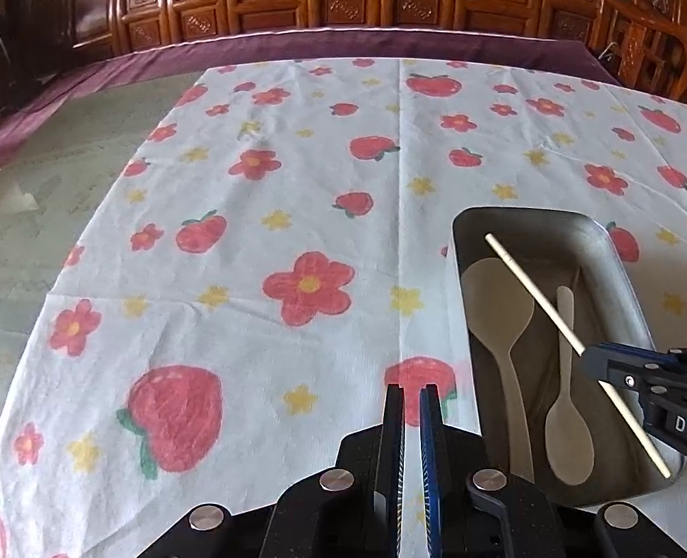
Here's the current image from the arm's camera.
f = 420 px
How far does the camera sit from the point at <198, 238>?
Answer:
36.7 cm.
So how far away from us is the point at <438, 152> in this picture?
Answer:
42.9 cm.
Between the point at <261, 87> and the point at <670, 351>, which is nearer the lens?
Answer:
The point at <670, 351>.
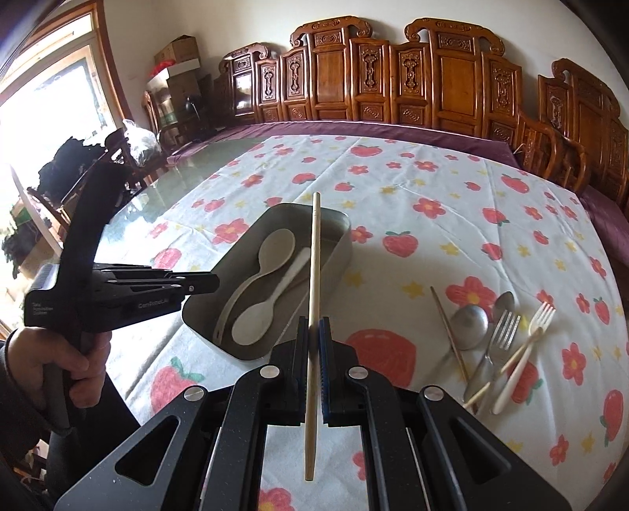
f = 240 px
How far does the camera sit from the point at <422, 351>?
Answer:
21.4 cm.
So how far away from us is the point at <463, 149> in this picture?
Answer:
76.5 cm.
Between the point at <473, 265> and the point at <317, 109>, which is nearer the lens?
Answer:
The point at <473, 265>.
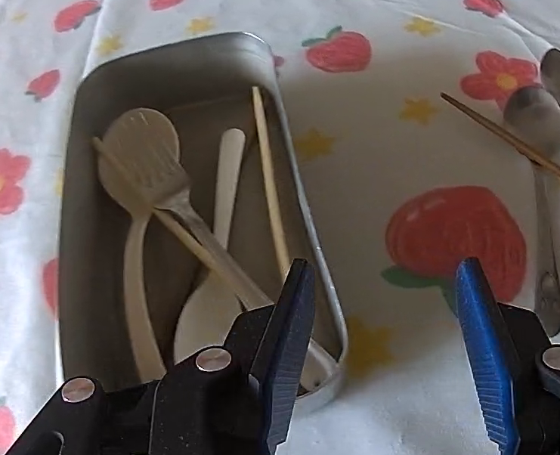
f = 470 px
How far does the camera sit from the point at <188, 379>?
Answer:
8.2 cm.
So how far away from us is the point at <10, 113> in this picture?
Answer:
33.6 cm.
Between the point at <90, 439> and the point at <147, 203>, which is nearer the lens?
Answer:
The point at <90, 439>.
